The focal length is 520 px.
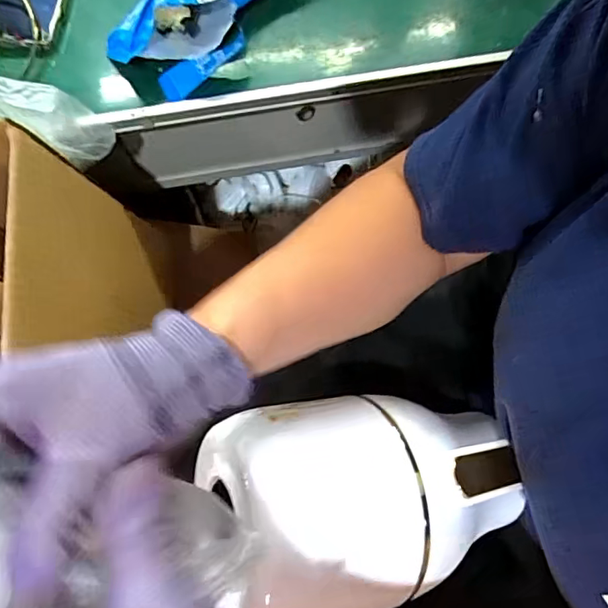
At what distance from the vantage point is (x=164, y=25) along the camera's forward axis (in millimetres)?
475

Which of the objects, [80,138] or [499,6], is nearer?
[80,138]

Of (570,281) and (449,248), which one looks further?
(449,248)

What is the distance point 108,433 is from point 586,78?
0.260m

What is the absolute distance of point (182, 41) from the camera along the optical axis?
47.3 cm

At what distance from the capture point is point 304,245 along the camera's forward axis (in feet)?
1.031

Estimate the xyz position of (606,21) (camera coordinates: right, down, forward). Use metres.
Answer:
(0.133, -0.124, 0.220)

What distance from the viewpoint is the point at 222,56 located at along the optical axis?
0.446 meters

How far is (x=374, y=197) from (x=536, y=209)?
104 mm

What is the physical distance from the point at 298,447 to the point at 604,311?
0.181m

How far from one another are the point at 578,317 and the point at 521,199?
0.278ft

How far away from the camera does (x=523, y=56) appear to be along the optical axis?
27.4cm

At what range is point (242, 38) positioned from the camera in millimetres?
449

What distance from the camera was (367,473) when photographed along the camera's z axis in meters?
0.324

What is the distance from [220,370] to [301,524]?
107mm

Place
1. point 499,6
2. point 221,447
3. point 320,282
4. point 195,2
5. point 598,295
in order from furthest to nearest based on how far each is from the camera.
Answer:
1. point 499,6
2. point 195,2
3. point 221,447
4. point 320,282
5. point 598,295

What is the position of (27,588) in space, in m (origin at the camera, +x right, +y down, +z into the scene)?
(-0.094, 0.097, 0.181)

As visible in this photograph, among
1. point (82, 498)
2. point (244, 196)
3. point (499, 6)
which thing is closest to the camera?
point (82, 498)

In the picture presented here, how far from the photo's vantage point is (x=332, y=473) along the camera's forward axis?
312mm

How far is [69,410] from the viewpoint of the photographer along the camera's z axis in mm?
210

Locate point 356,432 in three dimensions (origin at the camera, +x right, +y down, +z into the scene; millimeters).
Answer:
(34, 84, 335)

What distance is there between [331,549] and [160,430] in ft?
0.414

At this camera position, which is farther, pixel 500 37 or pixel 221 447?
pixel 500 37
